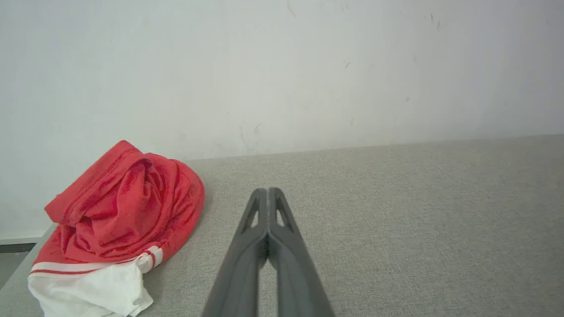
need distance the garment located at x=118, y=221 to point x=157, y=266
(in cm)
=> 6.4
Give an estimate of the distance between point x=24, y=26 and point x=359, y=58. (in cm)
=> 64.5
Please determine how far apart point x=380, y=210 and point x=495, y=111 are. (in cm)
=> 54.4
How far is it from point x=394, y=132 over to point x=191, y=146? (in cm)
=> 49.7
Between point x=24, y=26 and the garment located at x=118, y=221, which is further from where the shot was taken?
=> point x=24, y=26
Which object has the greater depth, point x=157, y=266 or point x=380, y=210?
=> point x=380, y=210
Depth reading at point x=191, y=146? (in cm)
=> 59.1
